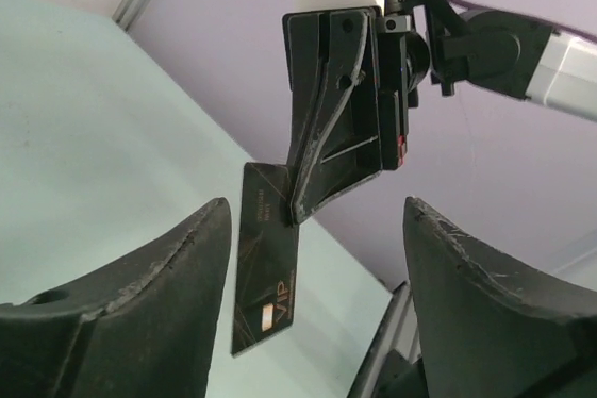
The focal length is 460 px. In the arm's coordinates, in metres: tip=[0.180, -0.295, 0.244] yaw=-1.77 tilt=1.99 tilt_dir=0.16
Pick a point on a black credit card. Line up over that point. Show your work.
Black credit card: at (267, 236)
Going straight down, the gripper lands: below the image
Error right in the image ≈ 0.007 m
Error up in the image ≈ 0.056 m
Image right, in the arm's axes = (cos(yaw), sin(yaw)) = (cos(-1.77), sin(-1.77)) = (-0.198, -0.980)
Image up, in the arm's axes = (-sin(yaw), cos(yaw)) = (0.980, -0.198)
Move = error right × image right + error up × image up = 0.007 × (-0.198, -0.980) + 0.056 × (0.980, -0.198) = (0.053, -0.018) m
Goal = tip + move = (0.180, -0.295) + (0.053, -0.018) = (0.233, -0.313) m
Length of the move = √(0.053² + (-0.018)²) = 0.056 m
Lined up to begin with (within 0.02 m)? 0.056 ≥ 0.02, so no
